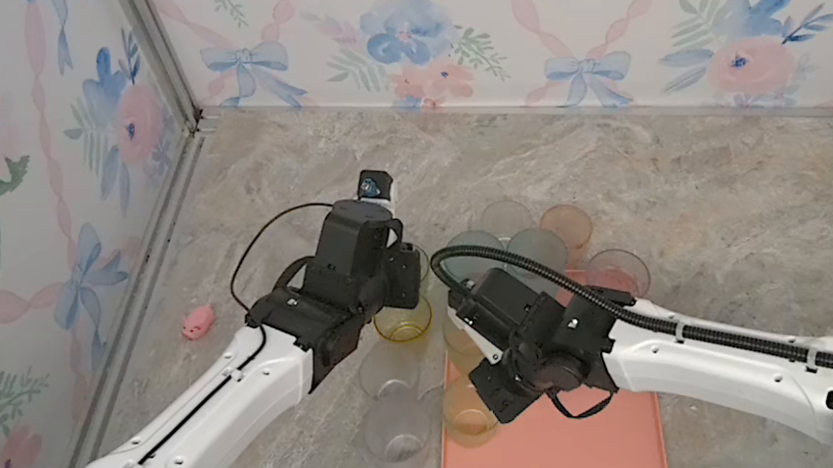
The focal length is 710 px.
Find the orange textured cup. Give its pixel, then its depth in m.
(567, 222), 1.037 m
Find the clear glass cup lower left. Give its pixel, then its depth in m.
(397, 431), 0.886 m
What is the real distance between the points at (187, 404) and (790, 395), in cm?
41.9
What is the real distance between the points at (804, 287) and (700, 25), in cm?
44.3
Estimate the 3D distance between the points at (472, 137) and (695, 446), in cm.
59.7
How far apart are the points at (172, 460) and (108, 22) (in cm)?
83.9
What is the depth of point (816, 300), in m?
1.015
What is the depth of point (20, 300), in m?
0.826
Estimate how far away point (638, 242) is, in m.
1.084
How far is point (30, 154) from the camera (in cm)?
85.0
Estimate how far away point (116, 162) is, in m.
1.067
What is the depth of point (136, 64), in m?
1.126
